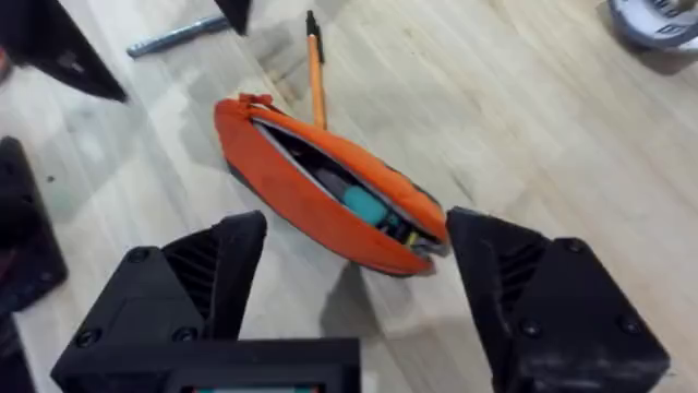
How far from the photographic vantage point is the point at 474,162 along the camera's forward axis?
1.205 feet

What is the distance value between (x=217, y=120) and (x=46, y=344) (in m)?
0.292

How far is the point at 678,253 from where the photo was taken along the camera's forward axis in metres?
0.319

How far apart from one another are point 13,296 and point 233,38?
0.357m

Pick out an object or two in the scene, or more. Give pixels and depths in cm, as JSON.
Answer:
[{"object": "bag", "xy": [328, 202], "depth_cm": 29.0}, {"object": "orange pen", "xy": [317, 68], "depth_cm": 41.5}]

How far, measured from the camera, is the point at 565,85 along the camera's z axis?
1.210 feet

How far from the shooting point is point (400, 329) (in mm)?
344

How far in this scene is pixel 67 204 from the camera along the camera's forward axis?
440mm

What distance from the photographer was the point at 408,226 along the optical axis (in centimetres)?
34.3

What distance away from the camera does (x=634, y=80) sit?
358 mm

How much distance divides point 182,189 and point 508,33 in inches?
14.42

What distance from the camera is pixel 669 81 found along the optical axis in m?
0.352

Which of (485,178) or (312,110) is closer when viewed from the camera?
(485,178)

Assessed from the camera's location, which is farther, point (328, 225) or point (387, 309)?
point (387, 309)

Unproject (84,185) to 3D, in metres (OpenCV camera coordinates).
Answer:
(-0.299, -0.006, 0.442)

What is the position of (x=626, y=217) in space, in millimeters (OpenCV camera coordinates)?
(227, 23, 332)

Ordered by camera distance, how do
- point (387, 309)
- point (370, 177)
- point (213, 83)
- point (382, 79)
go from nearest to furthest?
point (370, 177) < point (387, 309) < point (382, 79) < point (213, 83)

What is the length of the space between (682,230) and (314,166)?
12.11 inches
